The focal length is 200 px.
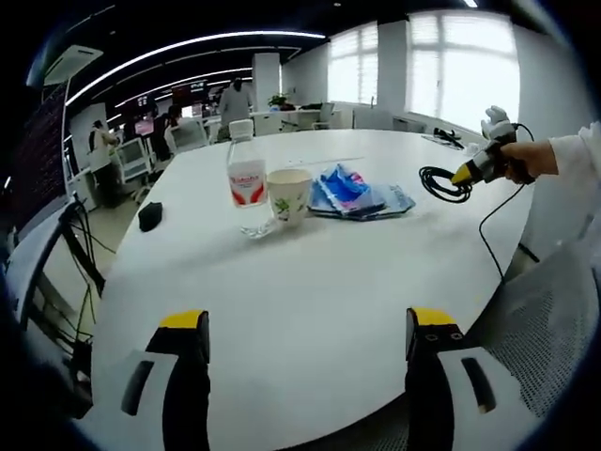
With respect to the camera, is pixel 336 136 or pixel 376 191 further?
pixel 336 136

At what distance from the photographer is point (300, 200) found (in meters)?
0.302

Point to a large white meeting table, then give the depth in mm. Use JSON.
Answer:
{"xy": [310, 282], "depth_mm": 240}

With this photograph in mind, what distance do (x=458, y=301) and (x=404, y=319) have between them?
0.303ft

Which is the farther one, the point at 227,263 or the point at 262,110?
the point at 262,110

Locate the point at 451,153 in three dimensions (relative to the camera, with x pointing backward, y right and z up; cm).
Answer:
(-91.5, 86.6, 42.6)

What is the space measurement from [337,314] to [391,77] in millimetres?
3525

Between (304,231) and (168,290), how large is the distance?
0.231 m

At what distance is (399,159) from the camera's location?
2.210ft

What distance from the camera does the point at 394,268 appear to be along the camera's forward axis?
253 mm

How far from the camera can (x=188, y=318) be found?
8.6 centimetres

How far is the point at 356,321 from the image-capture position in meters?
0.193

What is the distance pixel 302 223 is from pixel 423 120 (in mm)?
2841

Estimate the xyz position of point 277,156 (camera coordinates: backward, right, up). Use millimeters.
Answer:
(-662, -105, 237)

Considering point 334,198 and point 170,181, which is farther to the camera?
point 170,181

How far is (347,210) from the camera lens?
344mm

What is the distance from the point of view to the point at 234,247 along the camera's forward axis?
29.2 centimetres

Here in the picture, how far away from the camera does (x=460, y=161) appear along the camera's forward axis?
801 millimetres
